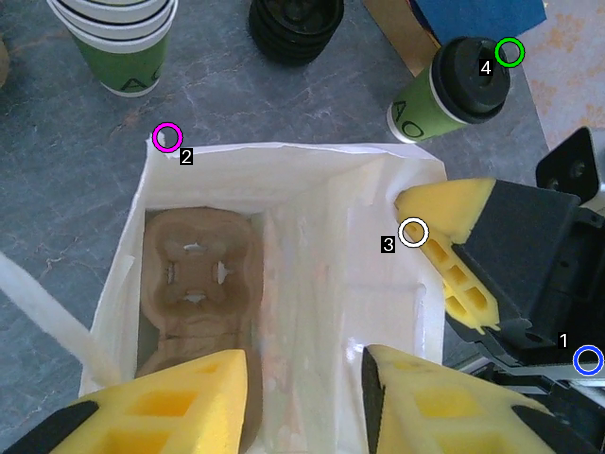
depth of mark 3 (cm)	15.9
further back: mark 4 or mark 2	mark 4
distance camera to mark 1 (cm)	11.8
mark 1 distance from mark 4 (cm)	57.9
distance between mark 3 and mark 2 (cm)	29.4
